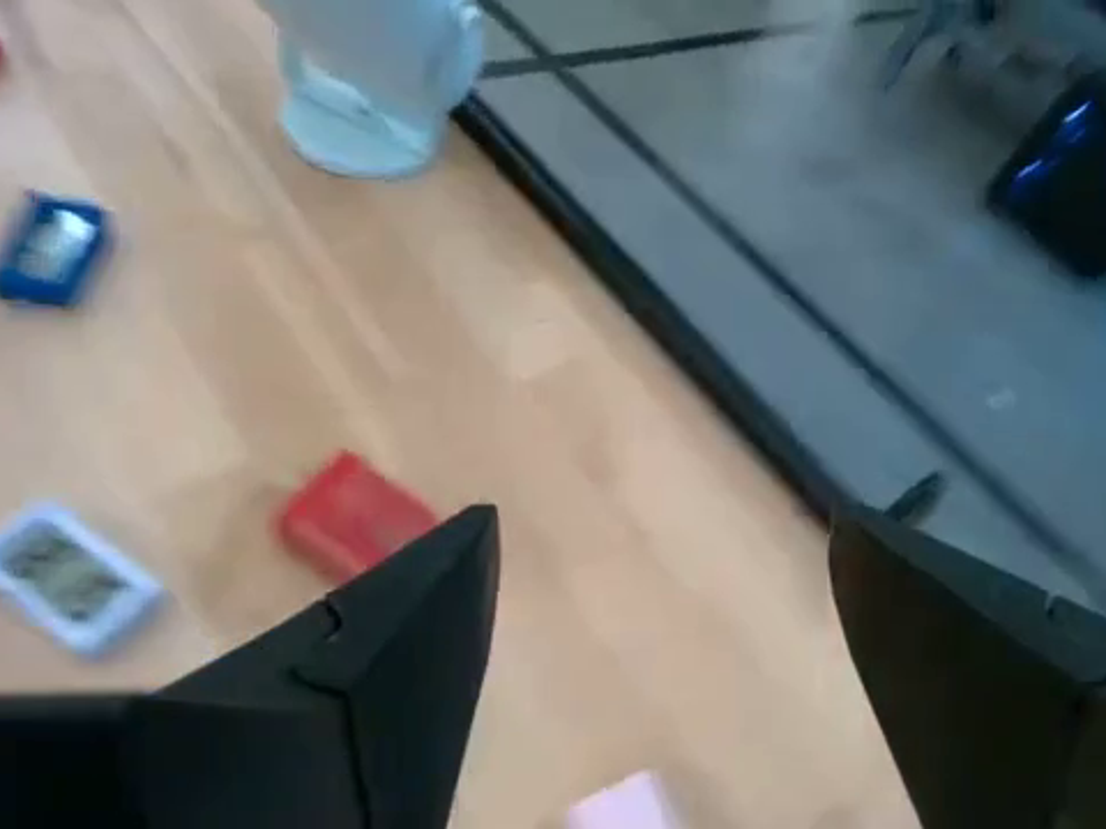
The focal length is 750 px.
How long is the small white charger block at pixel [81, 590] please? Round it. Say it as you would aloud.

Seven centimetres

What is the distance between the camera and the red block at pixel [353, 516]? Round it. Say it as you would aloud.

Thirty-two centimetres

